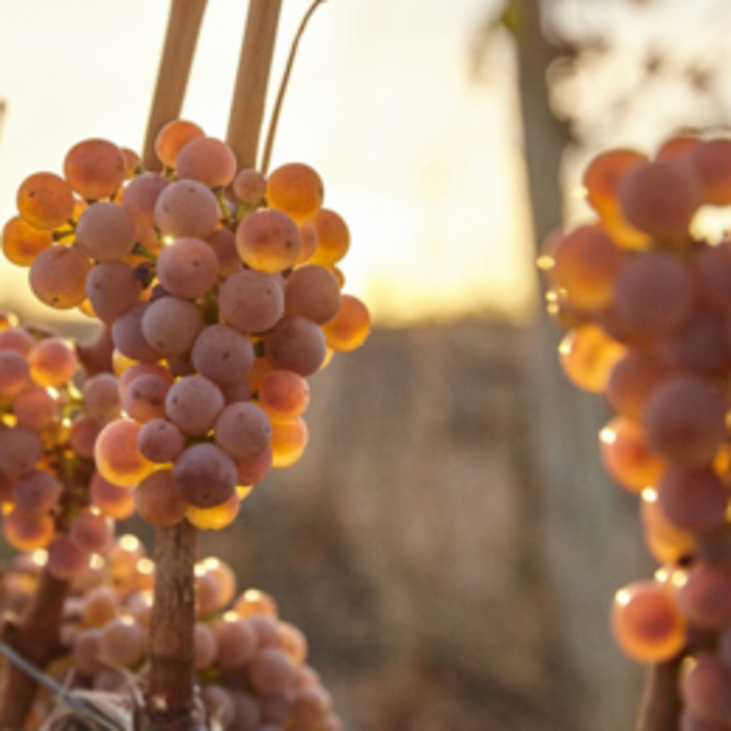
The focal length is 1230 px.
For a two-finger grasp, how wide is the pink grape @ 687,420? Reply in plain English.
Looks like 15 millimeters.
For a two-finger grasp, how wide is the grape bunch @ 192,307? Reply in plain English.
Looks like 87 millimeters.
What's nearer the camera in this picture, the pink grape @ 687,420 or the grape bunch @ 192,307? Reply in plain English.
the pink grape
